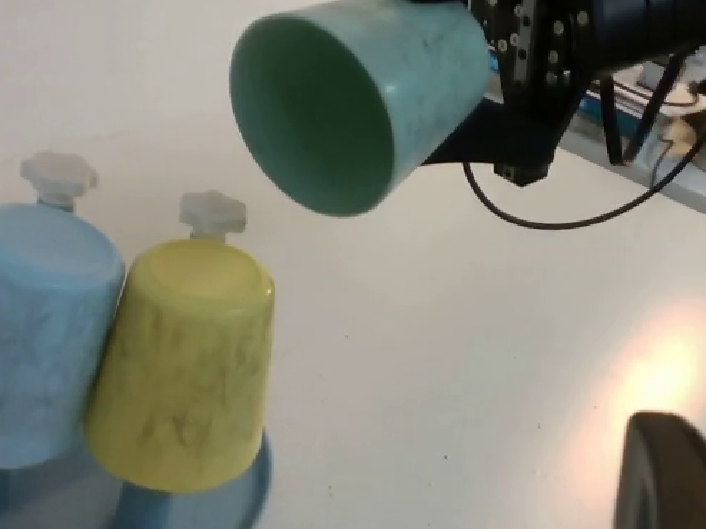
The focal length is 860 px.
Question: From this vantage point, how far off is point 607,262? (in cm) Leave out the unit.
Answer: 86.4

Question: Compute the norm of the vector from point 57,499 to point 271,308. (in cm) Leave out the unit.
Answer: 14.3

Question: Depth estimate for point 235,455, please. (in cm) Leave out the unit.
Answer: 36.6

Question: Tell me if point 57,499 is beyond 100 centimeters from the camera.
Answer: No

